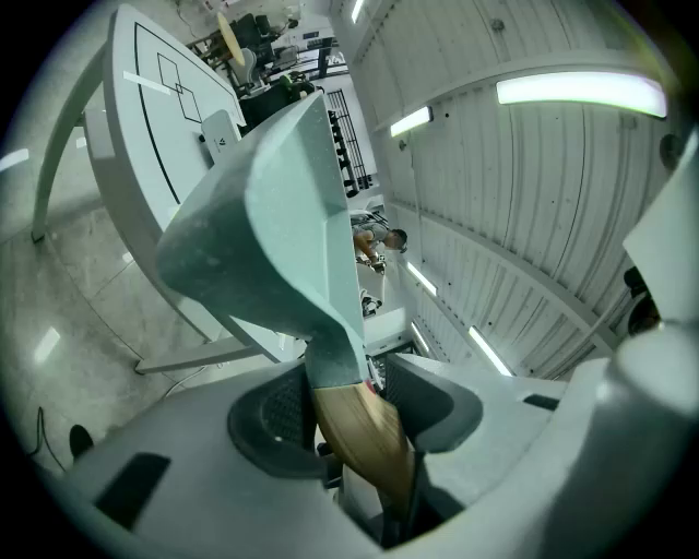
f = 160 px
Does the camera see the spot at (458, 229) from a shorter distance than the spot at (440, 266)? Yes
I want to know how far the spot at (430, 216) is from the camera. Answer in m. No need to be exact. 2.7 m
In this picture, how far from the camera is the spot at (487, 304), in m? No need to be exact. 2.1 m
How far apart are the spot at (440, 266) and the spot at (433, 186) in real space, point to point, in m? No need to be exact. 1.6 m
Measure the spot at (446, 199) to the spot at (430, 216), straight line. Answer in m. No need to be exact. 0.5 m
